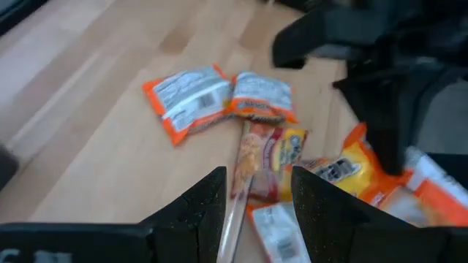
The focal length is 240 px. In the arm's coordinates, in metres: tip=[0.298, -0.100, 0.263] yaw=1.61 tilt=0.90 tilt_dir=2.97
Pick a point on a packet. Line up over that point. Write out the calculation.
Packet: pixel (189, 96)
Spot straight below the gripper: (197, 239)
Error right in the image ≈ -0.036 m
Error up in the image ≈ 0.222 m
Image right, in the arm's axes = (cos(yaw), sin(yaw)) = (cos(1.61), sin(1.61)) = (-0.039, 0.999)
Image up, in the arm's axes = (-sin(yaw), cos(yaw)) = (-0.999, -0.039)
Move = error right × image right + error up × image up = -0.036 × (-0.039, 0.999) + 0.222 × (-0.999, -0.039) = (-0.220, -0.045) m
Goal = tip + move = (0.298, -0.100) + (-0.220, -0.045) = (0.078, -0.145) m
Length of the move = √((-0.220)² + (-0.045)²) = 0.225 m
Lined up before the move (within 0.02 m)? 0.225 ≥ 0.02, so no
